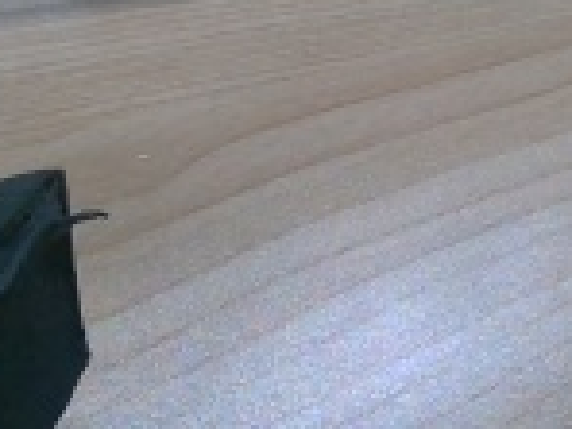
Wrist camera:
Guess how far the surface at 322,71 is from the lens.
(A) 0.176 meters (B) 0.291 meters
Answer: A
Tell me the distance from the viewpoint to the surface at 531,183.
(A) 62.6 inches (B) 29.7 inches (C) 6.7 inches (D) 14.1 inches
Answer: C
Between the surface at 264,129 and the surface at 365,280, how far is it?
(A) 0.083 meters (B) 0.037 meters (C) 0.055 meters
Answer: B
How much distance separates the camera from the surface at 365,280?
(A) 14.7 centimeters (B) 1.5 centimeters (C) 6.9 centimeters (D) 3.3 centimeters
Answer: A
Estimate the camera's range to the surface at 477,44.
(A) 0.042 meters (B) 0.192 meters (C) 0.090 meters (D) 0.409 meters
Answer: B
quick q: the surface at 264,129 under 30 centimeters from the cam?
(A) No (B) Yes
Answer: B
